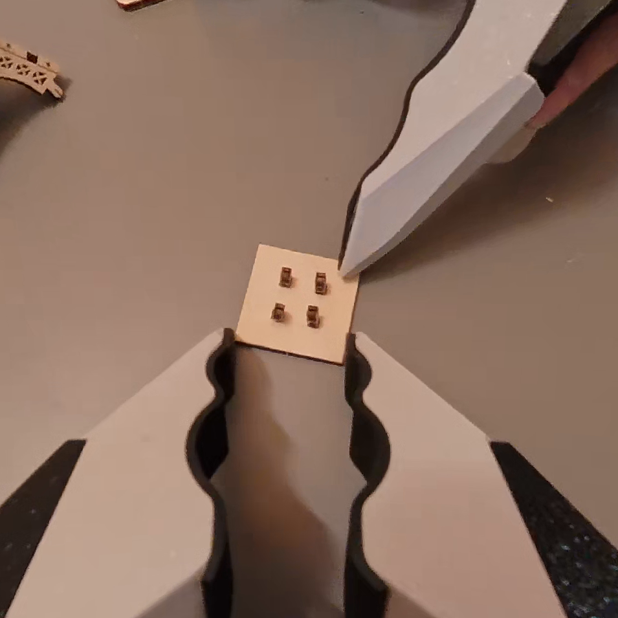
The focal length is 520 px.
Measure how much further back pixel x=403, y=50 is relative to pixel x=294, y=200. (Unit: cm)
about 2.6 cm
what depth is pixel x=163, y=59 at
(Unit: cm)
about 19.3 cm
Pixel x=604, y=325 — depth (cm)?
about 16.2 cm
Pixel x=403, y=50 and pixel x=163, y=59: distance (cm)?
about 8.3 cm
